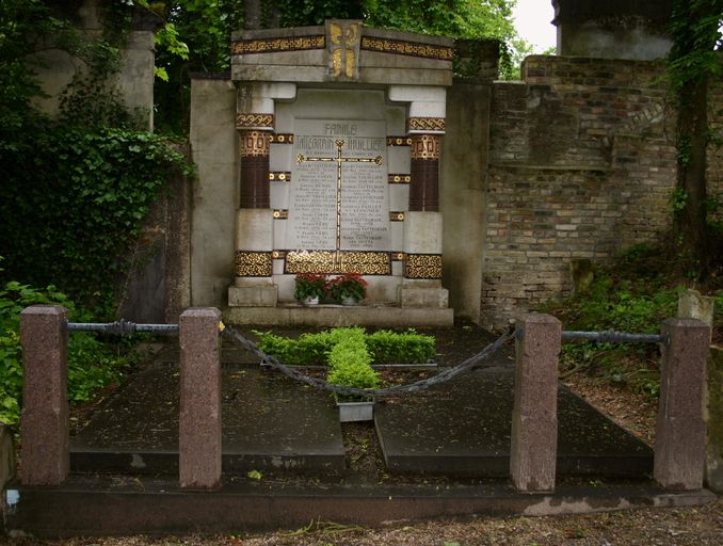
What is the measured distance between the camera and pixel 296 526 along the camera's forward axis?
4387 mm

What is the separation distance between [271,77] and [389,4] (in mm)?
8545

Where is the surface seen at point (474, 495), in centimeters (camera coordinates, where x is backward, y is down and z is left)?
(-447, 143, -72)

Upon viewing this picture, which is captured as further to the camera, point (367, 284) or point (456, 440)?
point (367, 284)

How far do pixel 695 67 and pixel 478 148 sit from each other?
317cm

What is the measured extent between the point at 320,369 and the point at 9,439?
10.5 ft

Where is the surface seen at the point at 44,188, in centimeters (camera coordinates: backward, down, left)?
(-909, -111, 415)

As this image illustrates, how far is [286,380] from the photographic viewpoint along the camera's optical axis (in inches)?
267

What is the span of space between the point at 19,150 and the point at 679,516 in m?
8.32

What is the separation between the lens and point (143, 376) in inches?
275

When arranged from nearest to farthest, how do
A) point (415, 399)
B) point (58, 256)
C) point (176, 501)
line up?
point (176, 501), point (415, 399), point (58, 256)

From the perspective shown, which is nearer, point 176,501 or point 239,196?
point 176,501

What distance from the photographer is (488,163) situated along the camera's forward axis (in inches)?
432

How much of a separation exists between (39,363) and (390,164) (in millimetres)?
6822

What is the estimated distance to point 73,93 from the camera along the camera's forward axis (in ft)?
31.7

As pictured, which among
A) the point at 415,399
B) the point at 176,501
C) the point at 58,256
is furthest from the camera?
the point at 58,256

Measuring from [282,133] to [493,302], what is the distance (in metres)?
4.28

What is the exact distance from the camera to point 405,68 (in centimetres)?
968

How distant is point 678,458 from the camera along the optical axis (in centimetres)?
463

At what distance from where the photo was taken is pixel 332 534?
428cm

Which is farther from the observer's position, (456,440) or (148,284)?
(148,284)

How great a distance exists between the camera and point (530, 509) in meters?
4.48

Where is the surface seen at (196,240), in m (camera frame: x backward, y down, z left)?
(-10.22, -0.48, 2.42)
